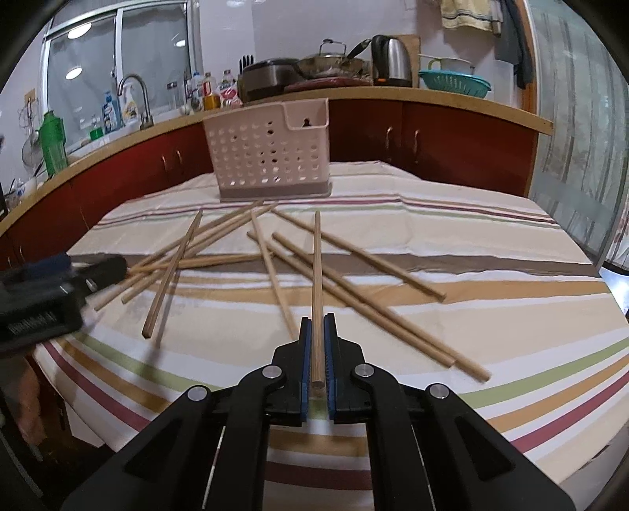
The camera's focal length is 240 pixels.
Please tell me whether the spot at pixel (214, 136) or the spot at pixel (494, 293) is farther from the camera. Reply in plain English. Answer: The spot at pixel (214, 136) is further away.
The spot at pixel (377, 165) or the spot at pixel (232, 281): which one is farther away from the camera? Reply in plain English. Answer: The spot at pixel (377, 165) is the farther one.
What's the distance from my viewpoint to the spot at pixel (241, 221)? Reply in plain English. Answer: The spot at pixel (241, 221) sits about 29.8 cm away.
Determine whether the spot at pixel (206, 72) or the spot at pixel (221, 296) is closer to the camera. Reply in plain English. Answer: I'd say the spot at pixel (221, 296).
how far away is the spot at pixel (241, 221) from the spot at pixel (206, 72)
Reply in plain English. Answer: Just about 149.2 cm.
